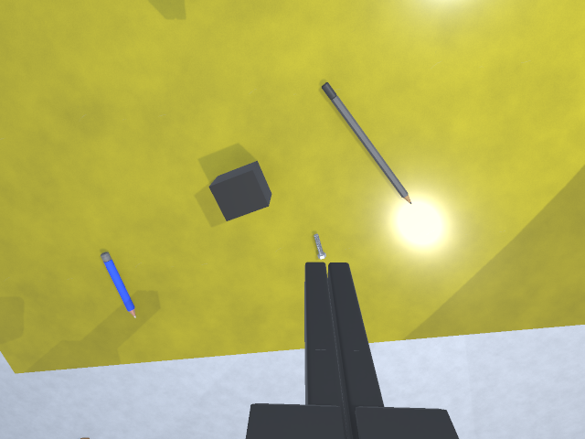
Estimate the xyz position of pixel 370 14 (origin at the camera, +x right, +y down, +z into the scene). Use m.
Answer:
(0.063, -0.166, 0.265)

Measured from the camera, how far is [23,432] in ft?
5.623

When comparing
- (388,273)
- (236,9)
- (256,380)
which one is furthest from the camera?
(256,380)

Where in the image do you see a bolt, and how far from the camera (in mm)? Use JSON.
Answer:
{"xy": [319, 247], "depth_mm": 345}

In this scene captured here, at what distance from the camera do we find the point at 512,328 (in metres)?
0.389

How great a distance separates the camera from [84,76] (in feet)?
0.947

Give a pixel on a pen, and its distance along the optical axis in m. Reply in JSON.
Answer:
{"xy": [118, 283], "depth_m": 0.367}

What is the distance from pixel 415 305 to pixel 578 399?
179.8 centimetres

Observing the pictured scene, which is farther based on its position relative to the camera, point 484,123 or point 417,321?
point 417,321

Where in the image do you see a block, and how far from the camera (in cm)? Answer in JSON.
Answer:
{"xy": [241, 191], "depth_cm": 29.2}

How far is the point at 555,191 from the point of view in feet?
1.051

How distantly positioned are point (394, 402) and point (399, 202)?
1563 millimetres

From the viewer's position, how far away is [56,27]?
0.274 metres

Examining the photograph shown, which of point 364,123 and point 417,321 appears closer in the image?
point 364,123

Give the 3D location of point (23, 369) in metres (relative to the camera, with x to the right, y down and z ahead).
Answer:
(-0.359, 0.200, 0.437)

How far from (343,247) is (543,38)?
248 mm

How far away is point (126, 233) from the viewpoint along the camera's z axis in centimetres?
35.0

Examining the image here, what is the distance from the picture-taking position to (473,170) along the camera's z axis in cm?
31.4

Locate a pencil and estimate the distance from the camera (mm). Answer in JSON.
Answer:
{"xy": [365, 141], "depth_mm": 299}

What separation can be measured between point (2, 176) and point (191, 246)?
7.75 inches

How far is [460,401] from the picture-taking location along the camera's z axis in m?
1.545
